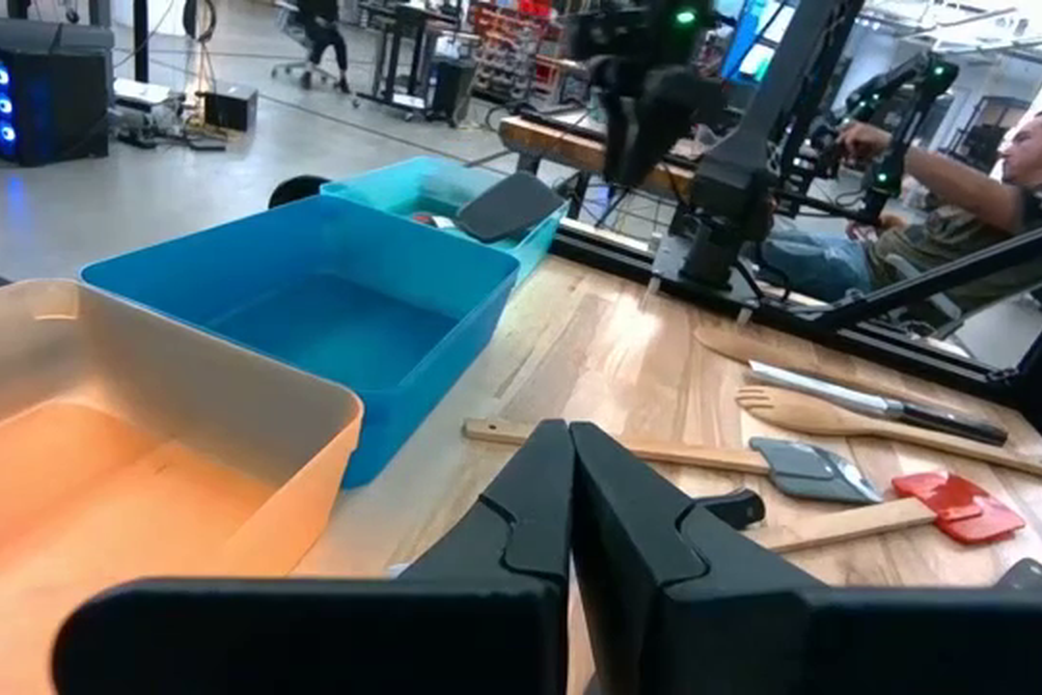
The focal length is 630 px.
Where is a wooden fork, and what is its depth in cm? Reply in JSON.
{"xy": [786, 408], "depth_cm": 53.2}
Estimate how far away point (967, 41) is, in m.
3.211
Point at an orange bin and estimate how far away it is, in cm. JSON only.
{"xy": [116, 452], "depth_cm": 30.7}
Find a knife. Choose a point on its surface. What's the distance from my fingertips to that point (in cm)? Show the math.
Where the fingertips would meet: at (568, 463), depth: about 11.0 cm
Knife: at (944, 421), depth: about 57.5 cm
Ahead = object depth - fingertip depth = 57.5 - 11.0 = 46.5 cm
Right of the fingertips: about 39.3 cm
Down from the fingertips: about 4.4 cm
Total distance = sqrt(ahead^2 + right^2 + down^2) = sqrt(46.5^2 + 39.3^2 + 4.4^2) = 61.0 cm
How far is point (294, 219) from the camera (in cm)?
49.9
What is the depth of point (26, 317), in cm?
29.6
